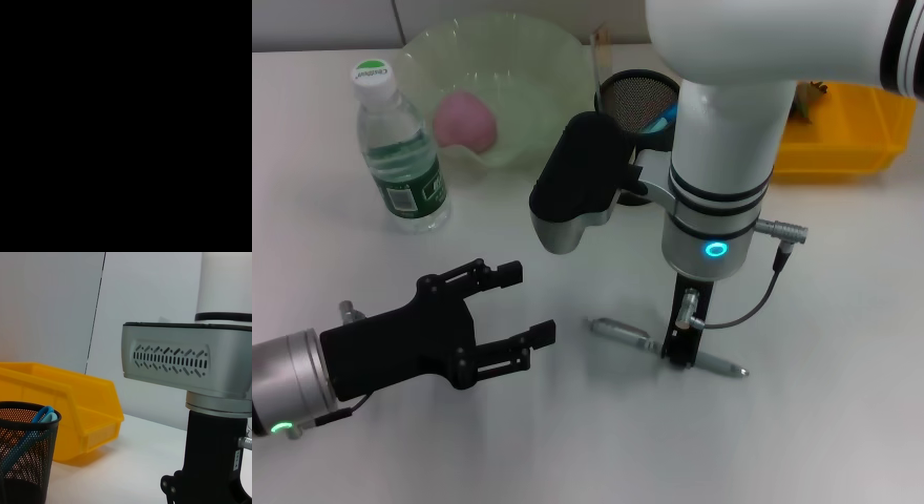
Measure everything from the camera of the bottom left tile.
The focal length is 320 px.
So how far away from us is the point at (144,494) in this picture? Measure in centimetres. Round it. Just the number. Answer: 43
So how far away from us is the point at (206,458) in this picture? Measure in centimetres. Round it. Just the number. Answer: 26
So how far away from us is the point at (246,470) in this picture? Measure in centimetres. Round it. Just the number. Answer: 60
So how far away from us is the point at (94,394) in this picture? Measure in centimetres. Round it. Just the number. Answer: 58
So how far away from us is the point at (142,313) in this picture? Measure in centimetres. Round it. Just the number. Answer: 86
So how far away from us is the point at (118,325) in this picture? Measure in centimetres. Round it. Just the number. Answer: 88
